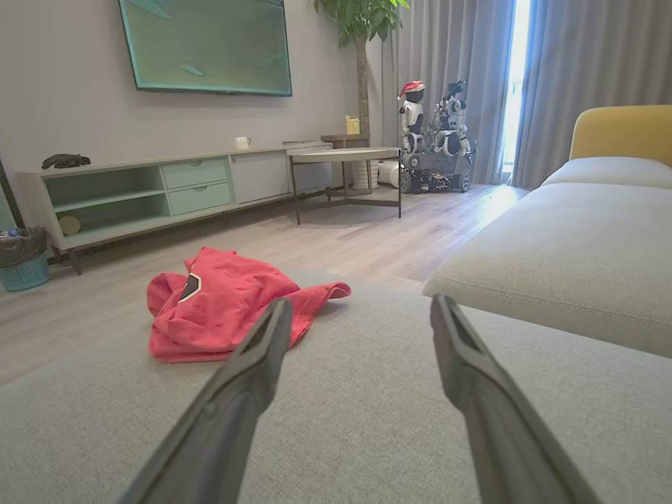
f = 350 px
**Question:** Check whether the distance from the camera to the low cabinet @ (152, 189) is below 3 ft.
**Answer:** no

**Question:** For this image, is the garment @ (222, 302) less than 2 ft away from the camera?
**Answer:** yes

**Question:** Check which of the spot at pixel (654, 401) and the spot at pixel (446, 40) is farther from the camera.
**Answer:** spot at pixel (446, 40)

